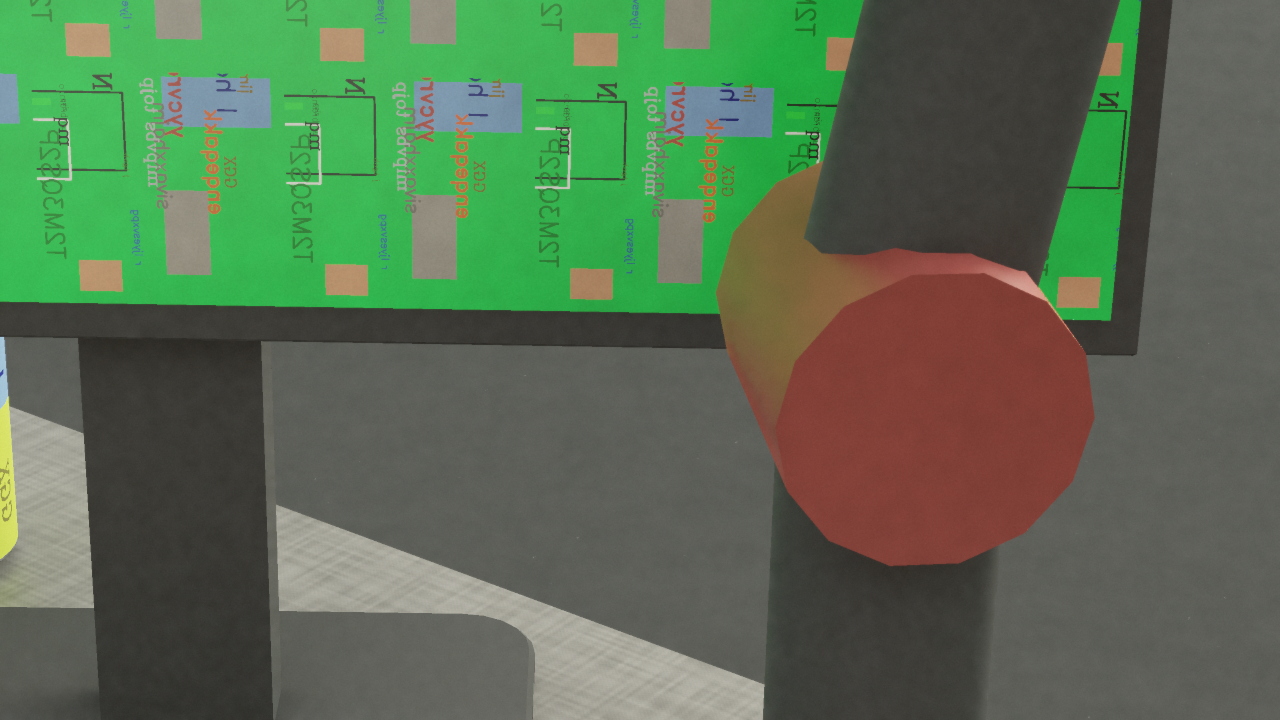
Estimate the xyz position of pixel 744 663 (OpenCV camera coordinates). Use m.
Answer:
(0.082, 0.237, 2.245)

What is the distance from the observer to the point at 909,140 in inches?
26.89

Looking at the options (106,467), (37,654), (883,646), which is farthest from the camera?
(37,654)

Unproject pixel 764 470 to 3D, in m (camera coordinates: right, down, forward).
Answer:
(0.111, 0.099, 2.565)

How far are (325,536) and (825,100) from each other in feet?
1.065

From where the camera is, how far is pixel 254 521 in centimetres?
89.0

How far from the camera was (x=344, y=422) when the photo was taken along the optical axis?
2.637 metres

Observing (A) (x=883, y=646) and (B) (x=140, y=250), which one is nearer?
(A) (x=883, y=646)

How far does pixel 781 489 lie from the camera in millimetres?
736

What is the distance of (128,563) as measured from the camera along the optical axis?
35.24 inches

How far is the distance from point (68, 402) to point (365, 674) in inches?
69.61

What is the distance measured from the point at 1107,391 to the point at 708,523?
48.8cm

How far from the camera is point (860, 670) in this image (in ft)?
2.412

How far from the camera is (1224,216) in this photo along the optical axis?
10.455 ft

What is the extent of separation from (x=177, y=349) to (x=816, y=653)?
238mm

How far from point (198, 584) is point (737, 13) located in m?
0.250

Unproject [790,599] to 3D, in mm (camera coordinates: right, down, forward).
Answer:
(39, 62, 740)

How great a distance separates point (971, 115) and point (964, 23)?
2.2cm

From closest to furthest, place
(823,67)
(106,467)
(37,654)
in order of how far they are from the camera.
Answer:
1. (823,67)
2. (106,467)
3. (37,654)

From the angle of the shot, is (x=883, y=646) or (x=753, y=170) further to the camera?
(x=753, y=170)

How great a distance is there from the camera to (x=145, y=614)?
0.902 m

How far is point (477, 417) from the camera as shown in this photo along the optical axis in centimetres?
265.4
